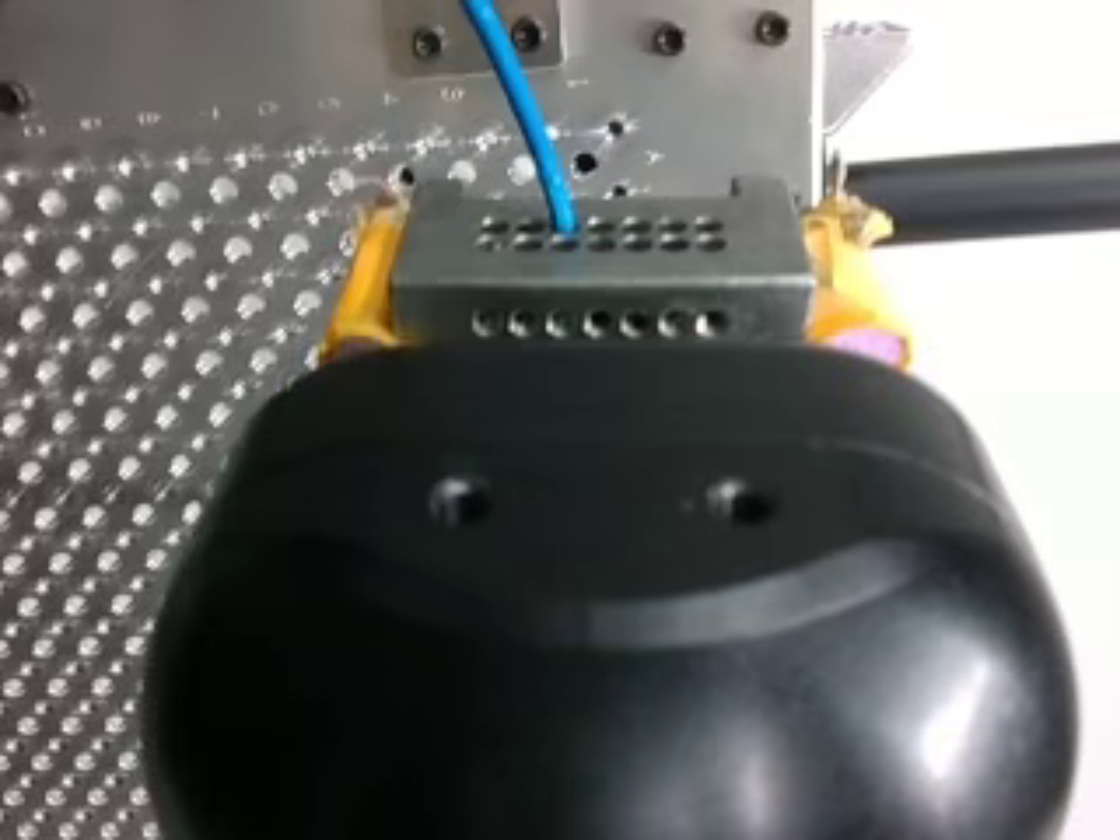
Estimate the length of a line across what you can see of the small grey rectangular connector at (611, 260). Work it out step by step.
Real span ≈ 4.7 cm
Edges: (400, 260), (806, 260)
Span in pixels = 806 − 400 = 406 px
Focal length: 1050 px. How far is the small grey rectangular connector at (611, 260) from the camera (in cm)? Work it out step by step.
Depth = focal length × real span ÷ span in pixels = 1050 × 4.7 ÷ 406 = 12.2 cm
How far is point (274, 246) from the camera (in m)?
0.359
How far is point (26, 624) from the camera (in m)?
0.434
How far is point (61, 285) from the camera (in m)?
0.370
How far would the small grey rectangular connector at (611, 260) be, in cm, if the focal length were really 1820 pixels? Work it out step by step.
Depth = focal length × real span ÷ span in pixels = 1820 × 4.7 ÷ 406 = 21.1 cm
